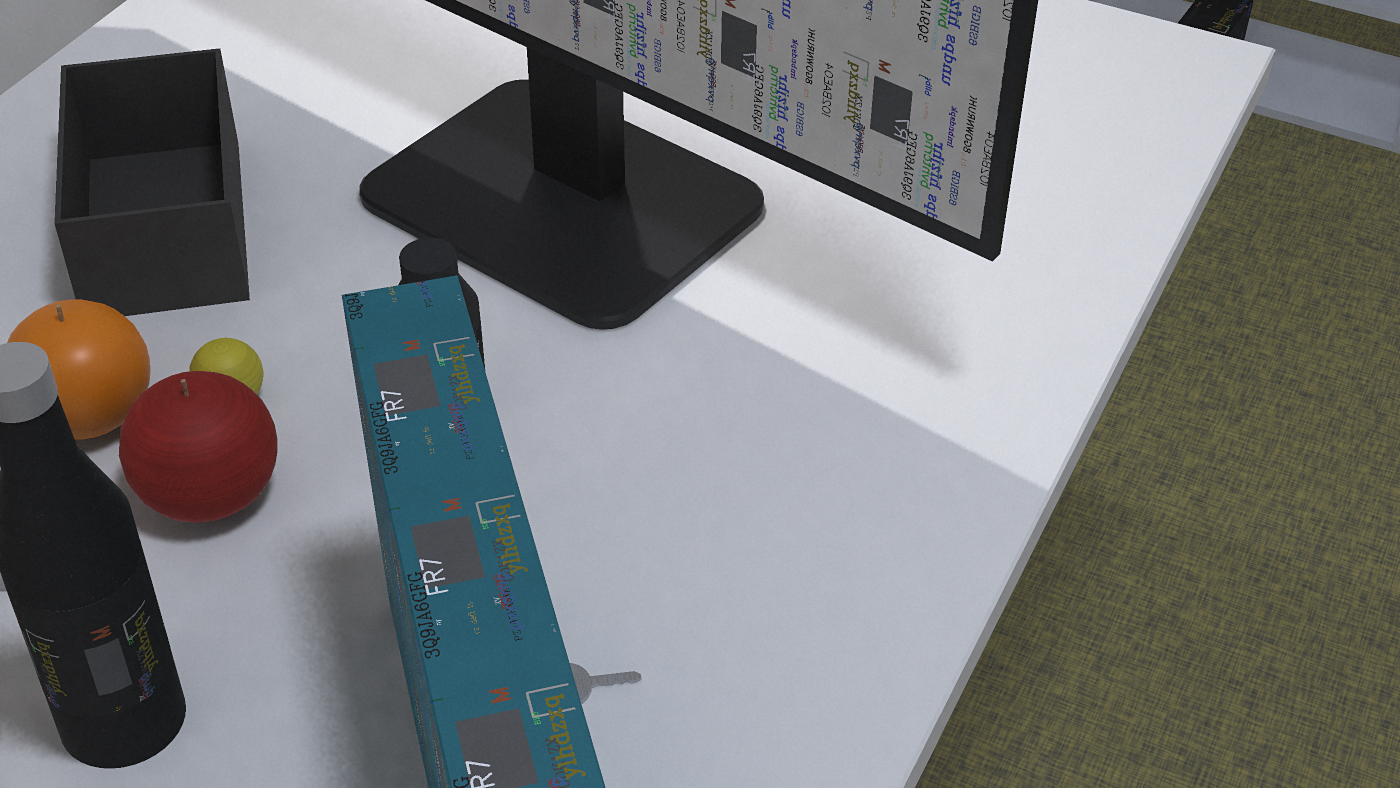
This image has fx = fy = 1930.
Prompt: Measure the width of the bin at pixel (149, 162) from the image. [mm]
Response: 106

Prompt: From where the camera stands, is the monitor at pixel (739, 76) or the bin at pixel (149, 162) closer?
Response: monitor

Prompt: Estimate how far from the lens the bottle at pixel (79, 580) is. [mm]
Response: 826

